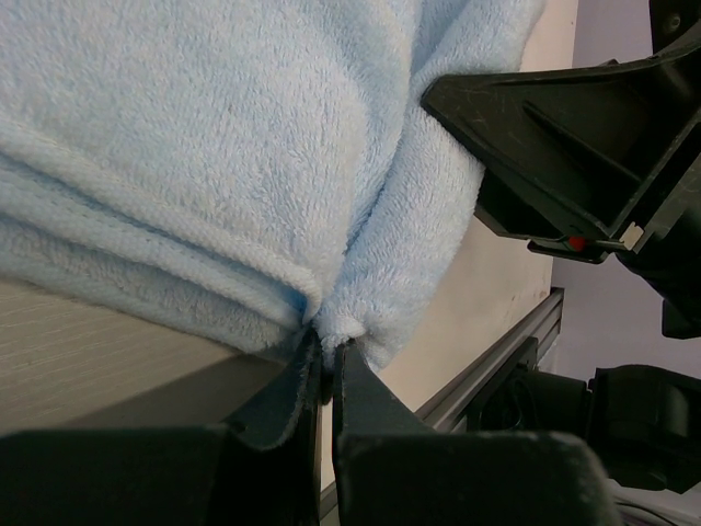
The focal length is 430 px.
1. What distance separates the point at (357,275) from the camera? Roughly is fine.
about 14 cm
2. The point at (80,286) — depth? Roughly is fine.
about 9 cm
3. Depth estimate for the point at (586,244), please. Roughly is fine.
about 17 cm
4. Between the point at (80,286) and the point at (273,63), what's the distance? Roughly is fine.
about 7 cm
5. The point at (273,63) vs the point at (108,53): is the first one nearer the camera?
no
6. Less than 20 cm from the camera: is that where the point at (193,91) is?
yes
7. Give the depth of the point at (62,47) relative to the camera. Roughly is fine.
about 8 cm
